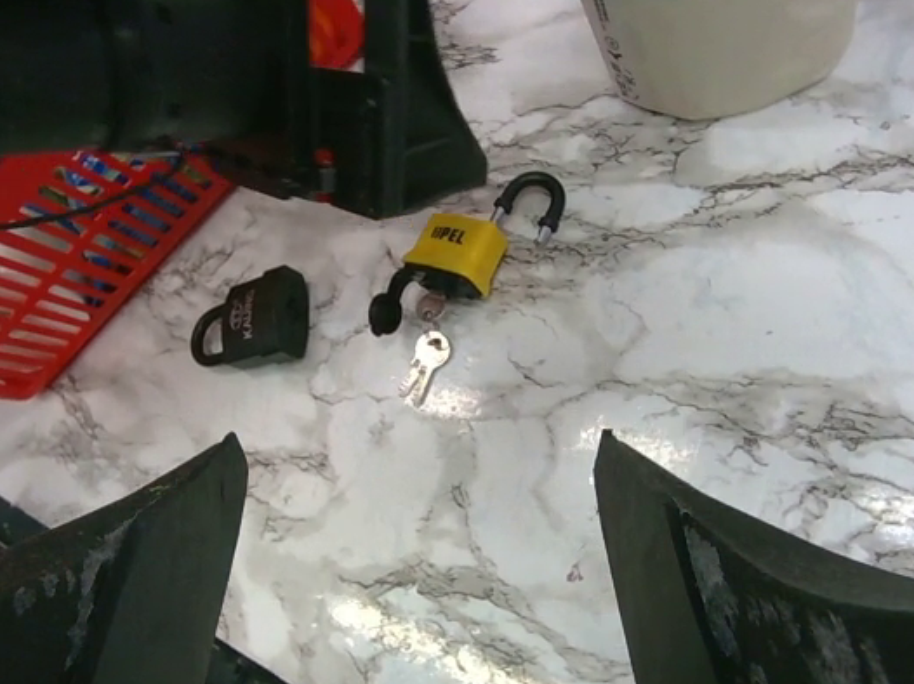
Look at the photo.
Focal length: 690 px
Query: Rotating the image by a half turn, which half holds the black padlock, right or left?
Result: right
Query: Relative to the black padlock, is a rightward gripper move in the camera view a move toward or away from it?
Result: away from
